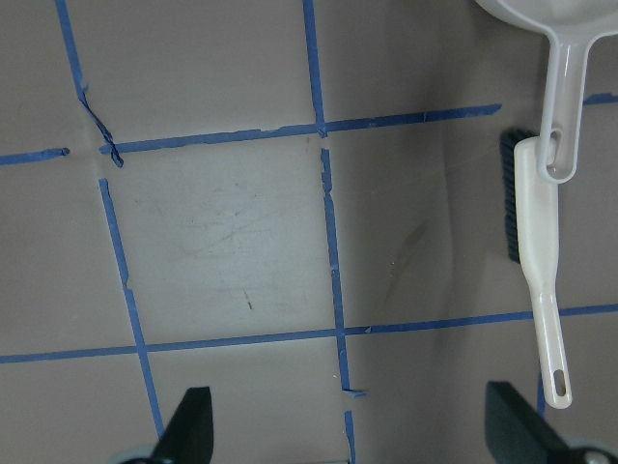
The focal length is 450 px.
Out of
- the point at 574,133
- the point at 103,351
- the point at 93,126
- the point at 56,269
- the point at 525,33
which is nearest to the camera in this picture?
the point at 574,133

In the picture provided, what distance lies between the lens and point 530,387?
1.849 ft

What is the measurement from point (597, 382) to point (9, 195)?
730mm

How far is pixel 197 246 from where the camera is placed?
50.7 centimetres

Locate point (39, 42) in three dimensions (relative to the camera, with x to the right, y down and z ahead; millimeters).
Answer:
(-269, -184, 436)

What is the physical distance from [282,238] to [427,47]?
0.801 ft

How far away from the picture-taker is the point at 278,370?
557mm

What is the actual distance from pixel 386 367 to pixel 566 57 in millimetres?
383

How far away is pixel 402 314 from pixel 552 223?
0.631 feet

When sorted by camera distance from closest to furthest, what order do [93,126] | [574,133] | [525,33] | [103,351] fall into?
[574,133] < [525,33] < [93,126] < [103,351]

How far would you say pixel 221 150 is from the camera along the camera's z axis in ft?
1.544

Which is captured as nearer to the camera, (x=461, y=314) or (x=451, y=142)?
(x=451, y=142)

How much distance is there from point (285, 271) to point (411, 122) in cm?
21.3

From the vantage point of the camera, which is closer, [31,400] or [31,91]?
[31,91]

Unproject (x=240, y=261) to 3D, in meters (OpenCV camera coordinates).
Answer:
(-0.086, 0.034, 0.513)

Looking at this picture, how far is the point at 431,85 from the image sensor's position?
0.447m

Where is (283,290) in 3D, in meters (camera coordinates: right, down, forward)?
(-0.039, 0.068, 0.525)

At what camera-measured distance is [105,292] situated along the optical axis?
52.6 centimetres

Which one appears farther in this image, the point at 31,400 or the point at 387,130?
the point at 31,400

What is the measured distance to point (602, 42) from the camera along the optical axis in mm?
431

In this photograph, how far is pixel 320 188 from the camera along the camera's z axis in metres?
0.484

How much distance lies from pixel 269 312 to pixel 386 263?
0.489 ft

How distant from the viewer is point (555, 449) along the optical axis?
10.4cm
